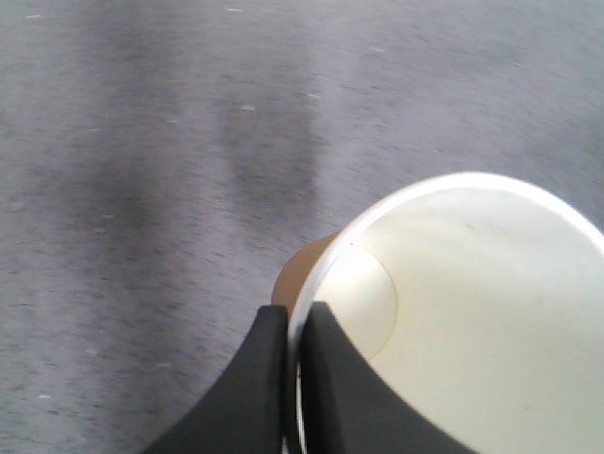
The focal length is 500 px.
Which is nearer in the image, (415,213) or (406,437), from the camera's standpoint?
(406,437)

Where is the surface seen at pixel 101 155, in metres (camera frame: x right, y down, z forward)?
(-0.136, -0.049, 0.344)

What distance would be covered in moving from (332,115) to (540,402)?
284mm

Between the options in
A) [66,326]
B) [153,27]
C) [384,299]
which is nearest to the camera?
[384,299]

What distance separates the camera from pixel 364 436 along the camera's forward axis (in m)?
0.069

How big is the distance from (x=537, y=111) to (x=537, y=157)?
0.043 metres

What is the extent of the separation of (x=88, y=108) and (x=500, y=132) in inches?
12.44

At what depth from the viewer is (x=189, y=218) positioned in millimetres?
345

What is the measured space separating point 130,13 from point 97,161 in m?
0.121

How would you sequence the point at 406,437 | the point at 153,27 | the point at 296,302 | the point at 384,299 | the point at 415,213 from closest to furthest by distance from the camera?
1. the point at 406,437
2. the point at 296,302
3. the point at 415,213
4. the point at 384,299
5. the point at 153,27

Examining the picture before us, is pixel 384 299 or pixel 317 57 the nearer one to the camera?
pixel 384 299

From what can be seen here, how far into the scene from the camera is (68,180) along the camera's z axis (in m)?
0.336

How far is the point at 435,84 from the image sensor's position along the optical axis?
16.34 inches

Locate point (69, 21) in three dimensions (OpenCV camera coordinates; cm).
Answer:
(-17.0, -15.0, 36.5)

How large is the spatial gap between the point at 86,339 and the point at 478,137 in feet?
1.057

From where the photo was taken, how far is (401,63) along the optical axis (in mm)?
414

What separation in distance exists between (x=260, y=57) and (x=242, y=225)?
0.446 ft

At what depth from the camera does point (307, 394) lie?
0.331ft

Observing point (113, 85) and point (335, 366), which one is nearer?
point (335, 366)

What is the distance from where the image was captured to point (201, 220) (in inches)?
13.64

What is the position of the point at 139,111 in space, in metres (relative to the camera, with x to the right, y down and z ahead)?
(-0.115, -0.082, 0.358)

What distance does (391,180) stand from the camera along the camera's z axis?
1.260ft

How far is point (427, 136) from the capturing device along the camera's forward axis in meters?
0.400
